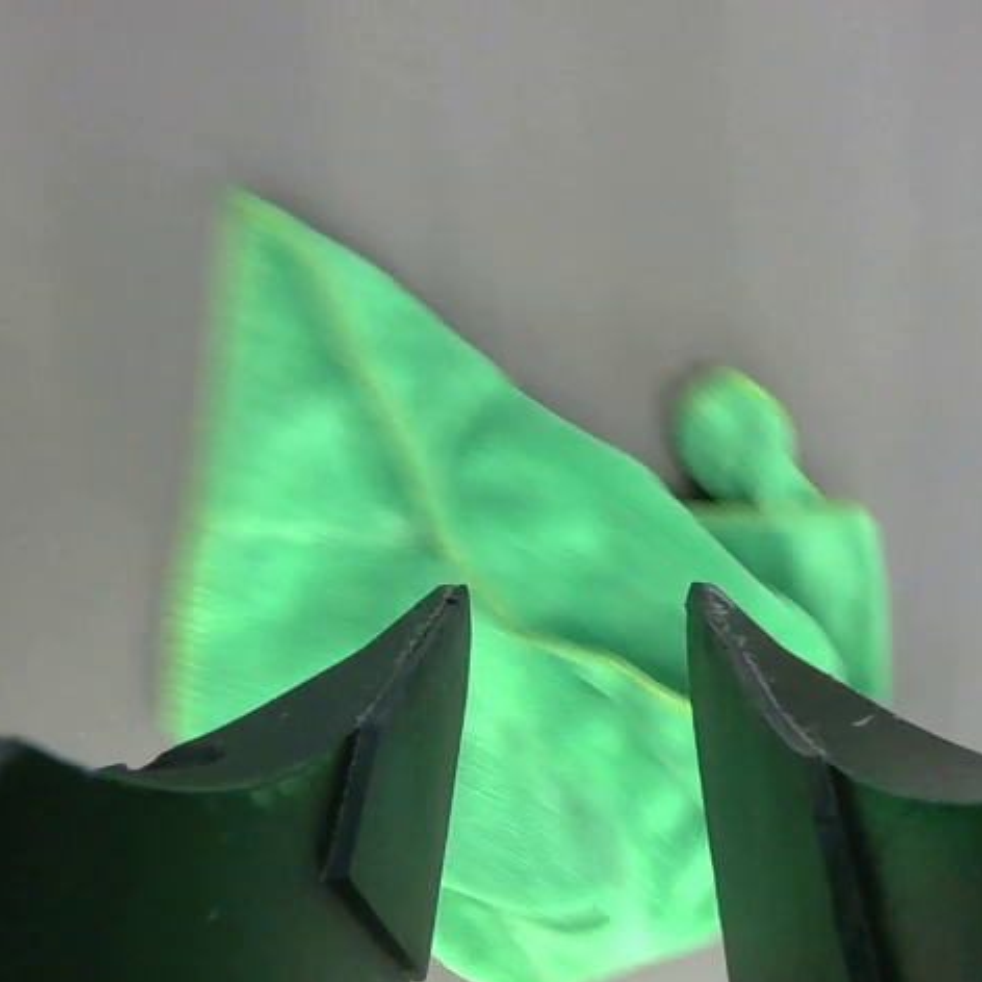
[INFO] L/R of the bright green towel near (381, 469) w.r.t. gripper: left
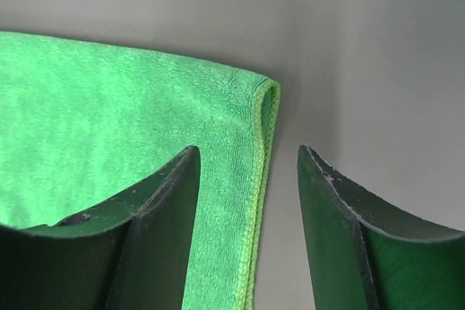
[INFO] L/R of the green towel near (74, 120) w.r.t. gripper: left
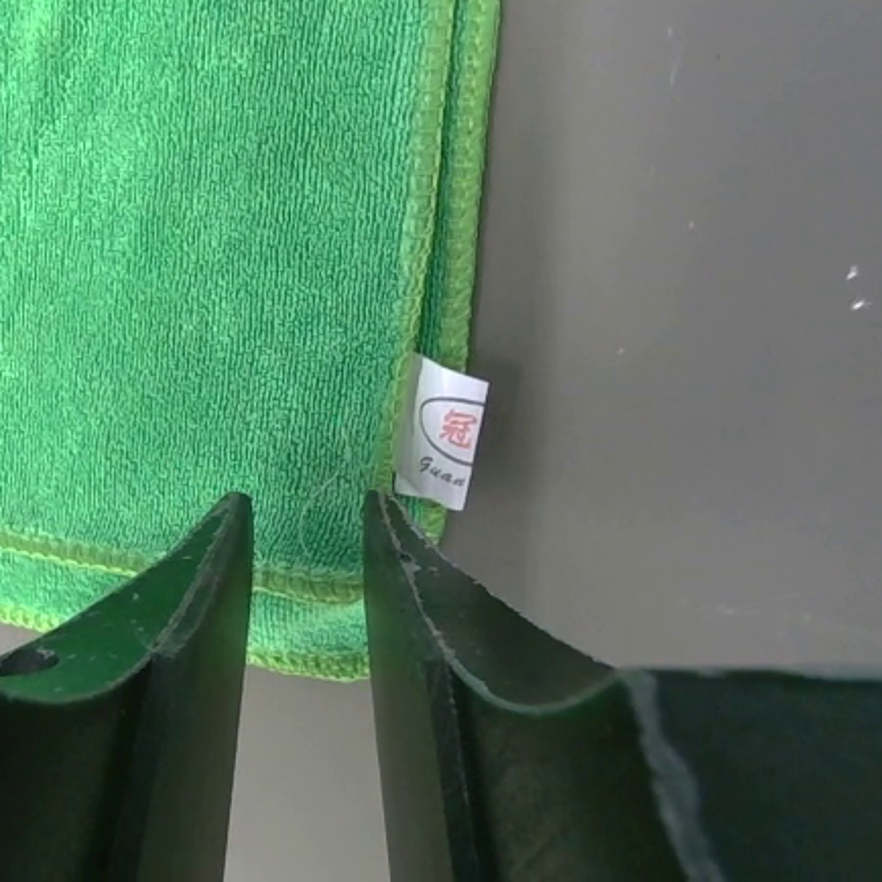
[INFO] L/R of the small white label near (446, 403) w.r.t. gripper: right
